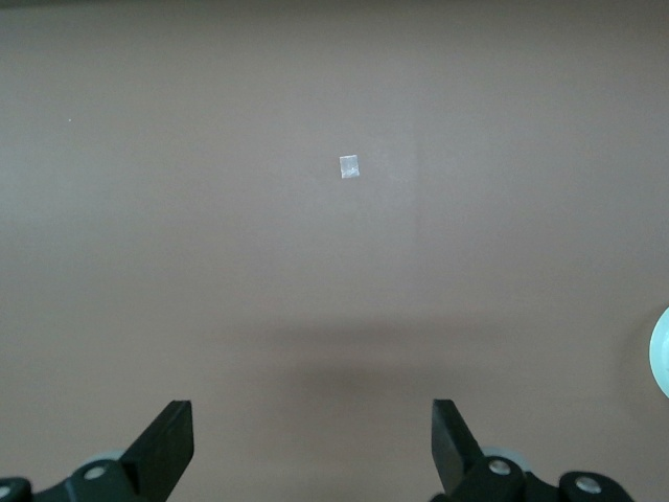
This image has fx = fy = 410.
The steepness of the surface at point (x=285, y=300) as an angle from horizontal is 0 degrees.
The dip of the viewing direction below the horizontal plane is 84 degrees.
